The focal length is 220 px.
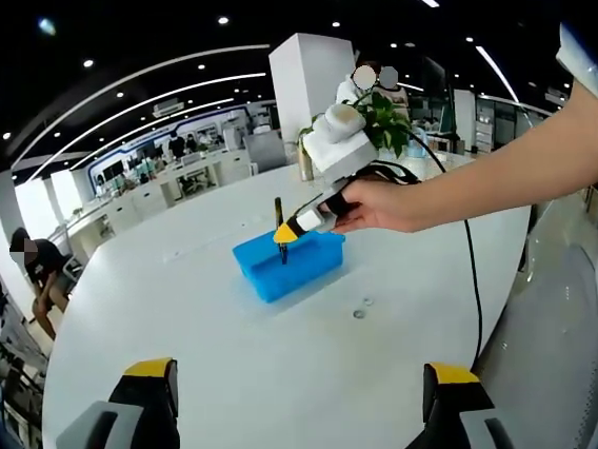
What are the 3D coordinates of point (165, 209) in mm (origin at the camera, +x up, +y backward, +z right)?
(221, -2234, -1530)

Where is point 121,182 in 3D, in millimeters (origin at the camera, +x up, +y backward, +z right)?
(1059, -3642, -3830)

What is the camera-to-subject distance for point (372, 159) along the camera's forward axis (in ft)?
0.75

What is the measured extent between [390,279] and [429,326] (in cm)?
10.7

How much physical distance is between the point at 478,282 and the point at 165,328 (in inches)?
21.29

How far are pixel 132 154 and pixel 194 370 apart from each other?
564.3 centimetres

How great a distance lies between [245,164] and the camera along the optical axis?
8.446 feet

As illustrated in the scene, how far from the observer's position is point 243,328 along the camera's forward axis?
0.29 meters

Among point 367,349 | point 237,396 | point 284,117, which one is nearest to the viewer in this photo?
point 237,396

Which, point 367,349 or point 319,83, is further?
point 319,83

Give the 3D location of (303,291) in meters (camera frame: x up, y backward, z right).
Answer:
(-0.105, -0.339, 0.007)

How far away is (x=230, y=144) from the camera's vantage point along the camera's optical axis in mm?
3049

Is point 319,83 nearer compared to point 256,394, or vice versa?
point 256,394

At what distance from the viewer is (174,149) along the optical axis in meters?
4.41

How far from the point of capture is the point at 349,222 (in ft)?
0.99

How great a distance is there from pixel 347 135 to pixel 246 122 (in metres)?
5.47

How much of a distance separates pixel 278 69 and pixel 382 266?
3.60 m

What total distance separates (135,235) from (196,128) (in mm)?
4837

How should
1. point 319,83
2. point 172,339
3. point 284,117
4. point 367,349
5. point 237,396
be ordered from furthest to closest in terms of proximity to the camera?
point 284,117 → point 319,83 → point 172,339 → point 367,349 → point 237,396

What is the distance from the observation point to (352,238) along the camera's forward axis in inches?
18.03

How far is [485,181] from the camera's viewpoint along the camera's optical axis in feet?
0.53

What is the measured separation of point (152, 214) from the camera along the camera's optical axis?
2.15 meters
